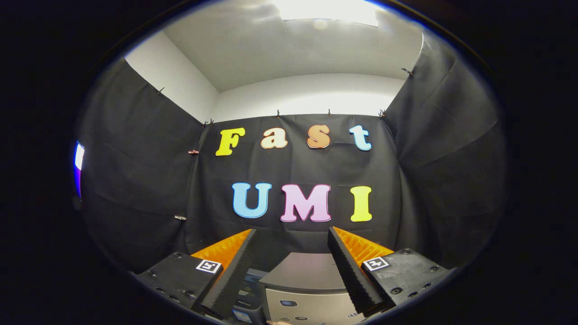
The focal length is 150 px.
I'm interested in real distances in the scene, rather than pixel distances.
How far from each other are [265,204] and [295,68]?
2883 mm

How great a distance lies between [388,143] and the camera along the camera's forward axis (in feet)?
3.648

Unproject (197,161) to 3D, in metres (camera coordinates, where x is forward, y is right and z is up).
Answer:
(1.225, -0.927, 0.081)

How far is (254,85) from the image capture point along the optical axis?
2543 mm

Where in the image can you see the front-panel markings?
(289, 303)

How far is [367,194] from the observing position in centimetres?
95.6

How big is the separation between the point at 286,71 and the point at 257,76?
24.64 inches

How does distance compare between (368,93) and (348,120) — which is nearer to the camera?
(348,120)

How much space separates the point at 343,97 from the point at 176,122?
90.96 inches

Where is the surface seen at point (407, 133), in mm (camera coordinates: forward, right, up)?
(897, 916, 321)

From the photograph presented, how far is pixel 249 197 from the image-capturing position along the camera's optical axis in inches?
41.29

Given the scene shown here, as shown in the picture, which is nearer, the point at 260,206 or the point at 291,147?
the point at 260,206

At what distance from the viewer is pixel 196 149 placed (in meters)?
1.305

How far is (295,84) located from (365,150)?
2129 millimetres

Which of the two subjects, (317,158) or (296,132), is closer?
(317,158)

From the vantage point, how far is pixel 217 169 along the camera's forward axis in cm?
118.7

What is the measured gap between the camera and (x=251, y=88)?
2511mm

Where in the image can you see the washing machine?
(303,280)

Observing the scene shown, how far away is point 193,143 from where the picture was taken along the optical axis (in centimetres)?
127.1
